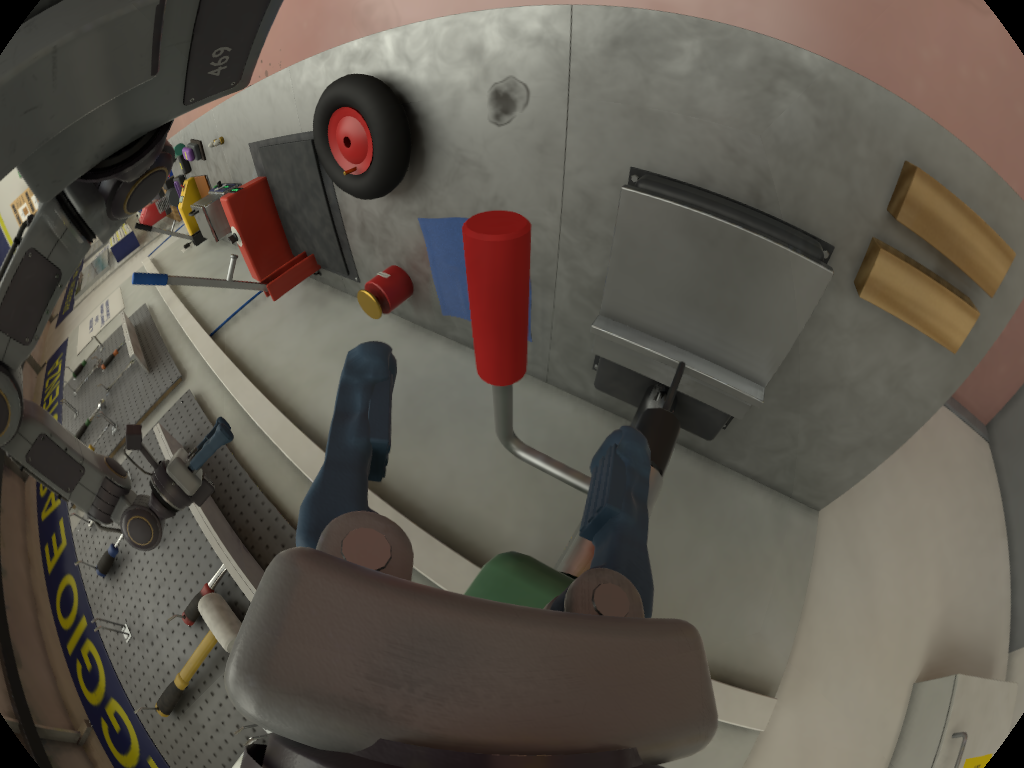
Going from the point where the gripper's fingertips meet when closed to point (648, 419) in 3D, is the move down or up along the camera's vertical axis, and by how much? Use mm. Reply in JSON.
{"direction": "down", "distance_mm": 21}

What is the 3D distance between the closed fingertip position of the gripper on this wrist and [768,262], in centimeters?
36.9

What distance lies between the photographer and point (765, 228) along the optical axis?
12.05 inches

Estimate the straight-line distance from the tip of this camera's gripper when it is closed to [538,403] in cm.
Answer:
62.8

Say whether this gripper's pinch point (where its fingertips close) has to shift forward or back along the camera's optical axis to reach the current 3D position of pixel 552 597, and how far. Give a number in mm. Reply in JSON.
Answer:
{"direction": "forward", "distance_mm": 47}

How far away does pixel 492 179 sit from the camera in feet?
1.676

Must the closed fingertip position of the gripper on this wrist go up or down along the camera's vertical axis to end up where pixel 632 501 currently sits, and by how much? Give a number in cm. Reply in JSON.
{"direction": "down", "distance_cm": 2.4}

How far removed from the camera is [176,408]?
0.702 metres

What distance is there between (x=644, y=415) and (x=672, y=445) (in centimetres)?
3.7

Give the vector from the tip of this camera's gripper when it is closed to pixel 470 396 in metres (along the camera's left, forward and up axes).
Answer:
(0.083, 0.638, -0.017)

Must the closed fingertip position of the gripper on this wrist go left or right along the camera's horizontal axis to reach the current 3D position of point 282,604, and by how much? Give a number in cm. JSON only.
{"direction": "left", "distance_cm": 2.4}

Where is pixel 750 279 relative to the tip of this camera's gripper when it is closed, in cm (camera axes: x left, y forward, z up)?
(-27.2, 21.8, 12.7)

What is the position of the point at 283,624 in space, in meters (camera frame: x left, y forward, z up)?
(0.027, 0.030, -0.028)

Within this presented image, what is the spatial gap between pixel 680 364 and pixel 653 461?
0.136 m

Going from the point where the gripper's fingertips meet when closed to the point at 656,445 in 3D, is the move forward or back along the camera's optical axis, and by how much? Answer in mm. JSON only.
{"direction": "forward", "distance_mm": 152}

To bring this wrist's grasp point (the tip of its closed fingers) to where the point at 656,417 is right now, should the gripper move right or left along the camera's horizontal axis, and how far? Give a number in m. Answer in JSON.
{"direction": "right", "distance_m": 0.125}

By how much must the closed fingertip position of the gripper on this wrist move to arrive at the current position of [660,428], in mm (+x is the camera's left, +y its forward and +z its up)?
(-126, 163, -28)

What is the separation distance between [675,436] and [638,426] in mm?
34

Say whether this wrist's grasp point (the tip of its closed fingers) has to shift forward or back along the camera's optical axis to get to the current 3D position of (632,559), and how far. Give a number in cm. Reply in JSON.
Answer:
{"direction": "back", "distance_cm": 4.3}

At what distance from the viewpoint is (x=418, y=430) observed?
70.6 centimetres
